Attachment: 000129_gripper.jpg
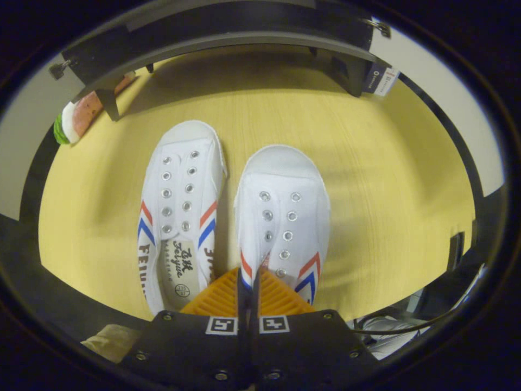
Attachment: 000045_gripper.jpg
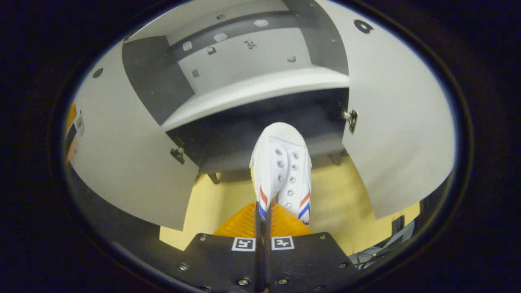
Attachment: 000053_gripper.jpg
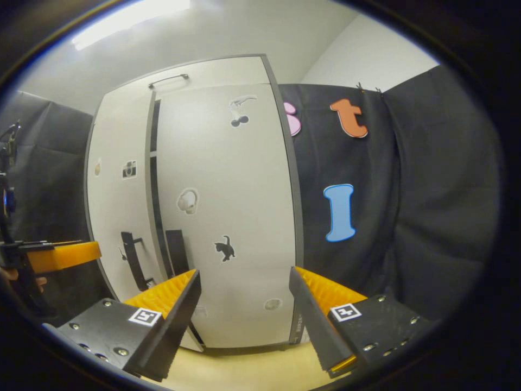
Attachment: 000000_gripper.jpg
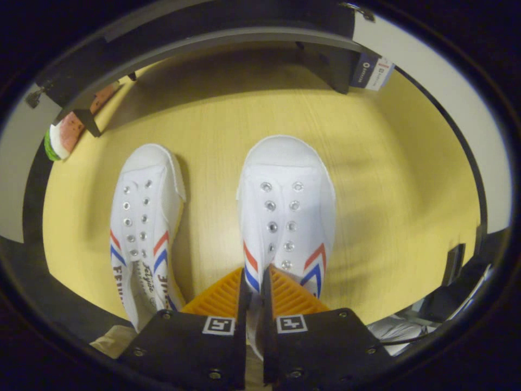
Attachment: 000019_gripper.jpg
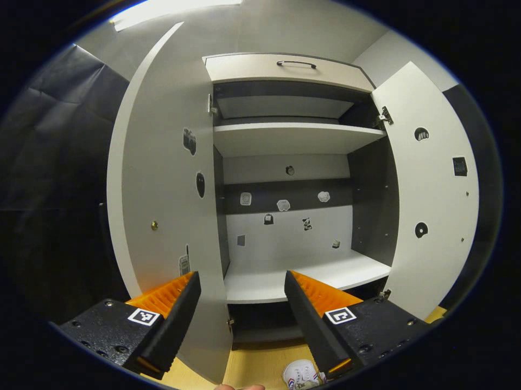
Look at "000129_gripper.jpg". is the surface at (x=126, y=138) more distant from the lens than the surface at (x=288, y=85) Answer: no
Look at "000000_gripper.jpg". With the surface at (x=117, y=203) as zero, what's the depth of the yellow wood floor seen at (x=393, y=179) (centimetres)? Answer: 5.0 centimeters
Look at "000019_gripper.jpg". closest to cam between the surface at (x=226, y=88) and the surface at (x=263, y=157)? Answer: the surface at (x=226, y=88)
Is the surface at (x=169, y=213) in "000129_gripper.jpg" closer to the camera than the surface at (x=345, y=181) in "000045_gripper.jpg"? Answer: yes
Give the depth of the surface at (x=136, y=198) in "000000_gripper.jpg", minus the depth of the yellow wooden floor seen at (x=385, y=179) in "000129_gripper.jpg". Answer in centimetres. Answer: -5.8 centimeters
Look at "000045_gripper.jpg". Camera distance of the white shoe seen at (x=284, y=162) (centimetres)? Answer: 14.2 centimeters
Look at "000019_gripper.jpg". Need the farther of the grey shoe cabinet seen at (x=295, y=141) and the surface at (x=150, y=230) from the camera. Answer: the grey shoe cabinet seen at (x=295, y=141)
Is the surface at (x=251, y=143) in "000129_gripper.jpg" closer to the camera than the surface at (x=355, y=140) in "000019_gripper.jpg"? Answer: yes
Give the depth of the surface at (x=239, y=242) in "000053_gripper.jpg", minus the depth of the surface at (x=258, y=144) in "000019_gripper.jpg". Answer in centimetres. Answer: -15.8 centimeters
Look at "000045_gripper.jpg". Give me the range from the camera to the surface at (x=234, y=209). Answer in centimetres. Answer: 40.6 centimeters
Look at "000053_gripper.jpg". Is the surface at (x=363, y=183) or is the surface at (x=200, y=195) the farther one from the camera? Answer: the surface at (x=363, y=183)
